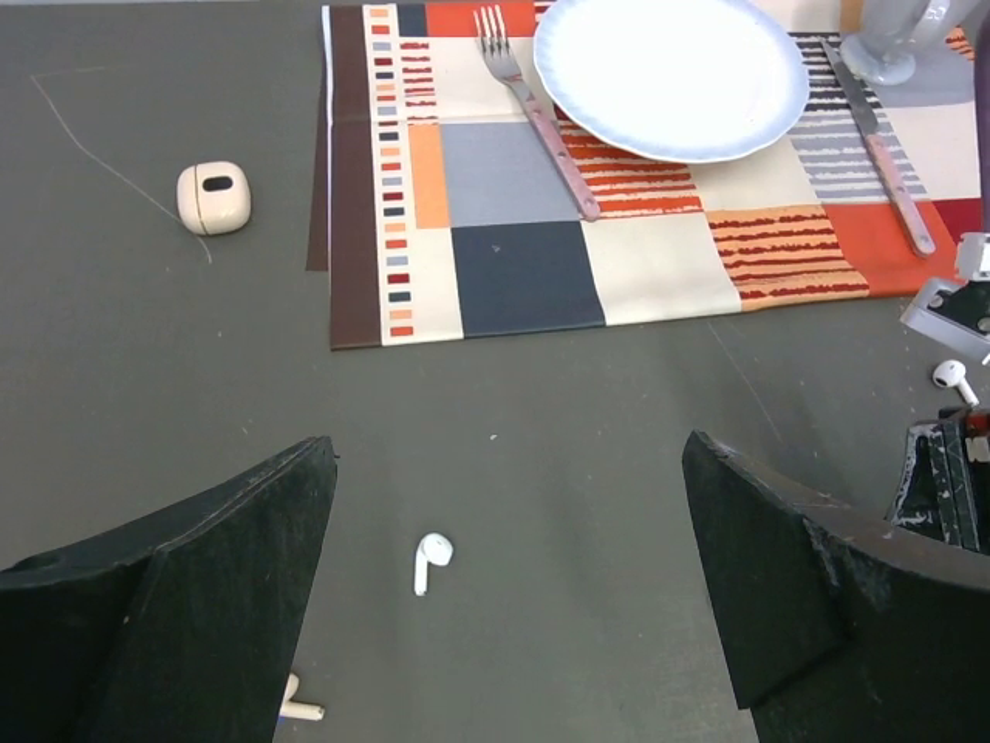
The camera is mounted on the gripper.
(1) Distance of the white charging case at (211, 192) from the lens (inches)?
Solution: Maybe 15.5 in.
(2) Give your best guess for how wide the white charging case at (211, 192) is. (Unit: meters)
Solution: About 0.046 m, judging by the image.
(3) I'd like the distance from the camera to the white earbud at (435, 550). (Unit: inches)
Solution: Around 12.5 in.
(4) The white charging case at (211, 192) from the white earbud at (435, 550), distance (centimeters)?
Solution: Straight line: 27.4 cm.
